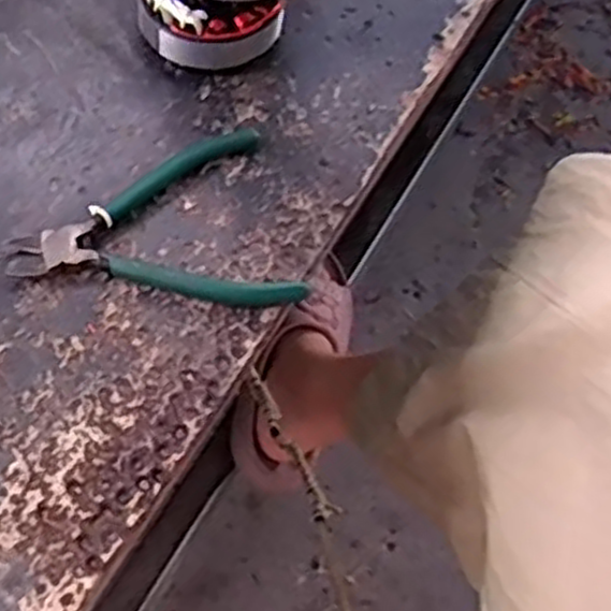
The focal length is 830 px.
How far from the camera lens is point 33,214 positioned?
0.434m

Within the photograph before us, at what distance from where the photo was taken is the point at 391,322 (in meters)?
1.067

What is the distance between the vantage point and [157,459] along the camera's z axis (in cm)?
38.8

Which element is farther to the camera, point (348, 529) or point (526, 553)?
point (348, 529)

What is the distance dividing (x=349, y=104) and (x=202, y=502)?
0.423 metres

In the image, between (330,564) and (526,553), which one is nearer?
(526,553)

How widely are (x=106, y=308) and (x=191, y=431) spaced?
0.253 feet

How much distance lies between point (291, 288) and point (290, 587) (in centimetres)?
57.0

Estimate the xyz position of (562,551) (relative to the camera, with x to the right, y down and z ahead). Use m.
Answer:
(0.145, 0.142, 0.544)

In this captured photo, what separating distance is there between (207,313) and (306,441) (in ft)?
1.186

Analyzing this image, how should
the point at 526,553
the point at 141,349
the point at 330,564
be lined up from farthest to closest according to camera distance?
the point at 330,564, the point at 526,553, the point at 141,349

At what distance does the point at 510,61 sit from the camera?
1290 millimetres

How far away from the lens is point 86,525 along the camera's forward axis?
36.8 cm

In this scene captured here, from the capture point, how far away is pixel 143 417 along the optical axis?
39.5 cm

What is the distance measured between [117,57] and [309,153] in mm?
137

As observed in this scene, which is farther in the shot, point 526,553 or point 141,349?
point 526,553

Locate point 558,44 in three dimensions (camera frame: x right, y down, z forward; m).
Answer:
(0.368, -0.394, 1.312)

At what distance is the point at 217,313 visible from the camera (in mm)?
427

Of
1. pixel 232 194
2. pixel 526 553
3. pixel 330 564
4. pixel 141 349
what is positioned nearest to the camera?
pixel 141 349

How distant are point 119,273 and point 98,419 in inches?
3.05

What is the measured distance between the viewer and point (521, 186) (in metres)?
1.194

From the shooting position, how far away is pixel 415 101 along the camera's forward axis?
1.688ft

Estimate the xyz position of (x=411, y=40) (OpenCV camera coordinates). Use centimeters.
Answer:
(6.5, -16.9, 53.8)
